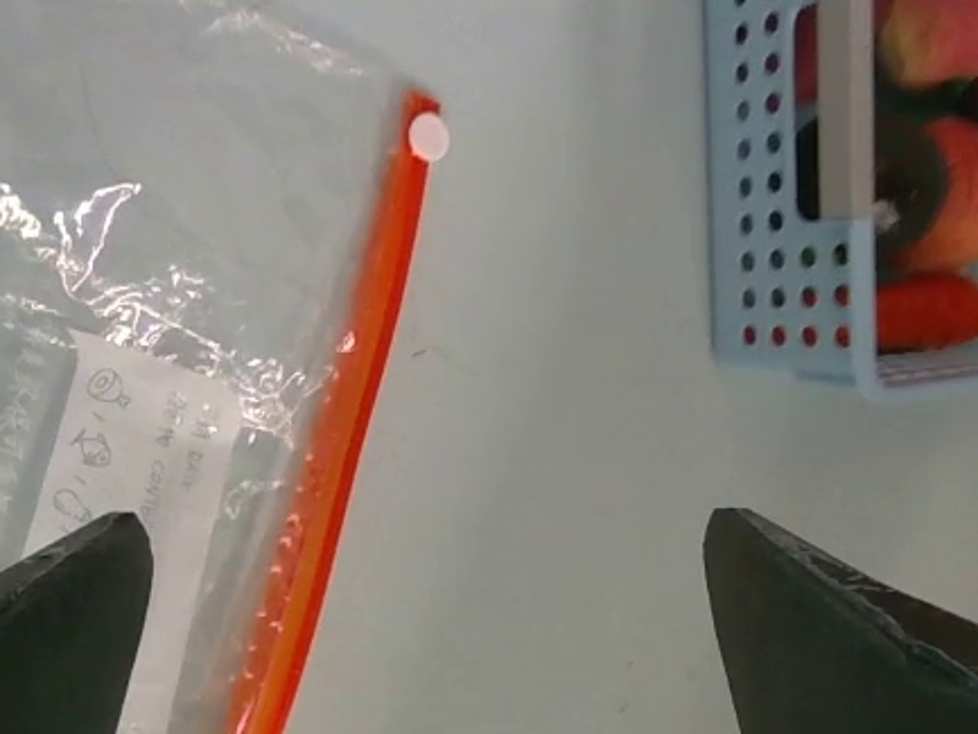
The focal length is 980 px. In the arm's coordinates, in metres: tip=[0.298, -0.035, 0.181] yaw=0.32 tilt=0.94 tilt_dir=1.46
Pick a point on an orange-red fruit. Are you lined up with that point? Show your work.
Orange-red fruit: at (974, 1)
Going straight down, the gripper lands at: (152, 449)
Gap right in the image ≈ 0.316 m
Gap up in the image ≈ 0.172 m
Image right, in the arm's axes = (cos(yaw), sin(yaw)) = (cos(0.32), sin(0.32)) = (0.949, 0.315)
Image up, in the arm's axes = (-sin(yaw), cos(yaw)) = (-0.315, 0.949)
Move = gap right × image right + gap up × image up = 0.316 × (0.949, 0.315) + 0.172 × (-0.315, 0.949) = (0.246, 0.263) m
Goal = tip + move = (0.298, -0.035) + (0.246, 0.263) = (0.544, 0.228) m
Length of the move = √(0.246² + 0.263²) = 0.360 m
Lined up (within 0.02 m)? 0.360 ≥ 0.02, so no
